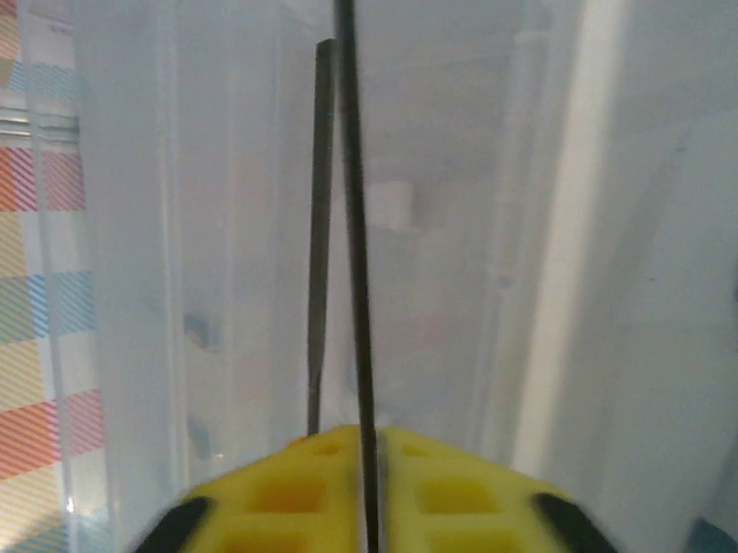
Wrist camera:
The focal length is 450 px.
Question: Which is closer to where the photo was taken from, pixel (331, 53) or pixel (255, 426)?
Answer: Pixel (331, 53).

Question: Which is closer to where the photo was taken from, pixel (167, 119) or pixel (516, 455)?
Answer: Pixel (516, 455).

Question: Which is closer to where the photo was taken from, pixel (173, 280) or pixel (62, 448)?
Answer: Pixel (173, 280).

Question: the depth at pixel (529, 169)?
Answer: Approximately 6.4 inches.

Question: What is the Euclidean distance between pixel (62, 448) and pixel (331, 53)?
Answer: Approximately 26.3 inches.

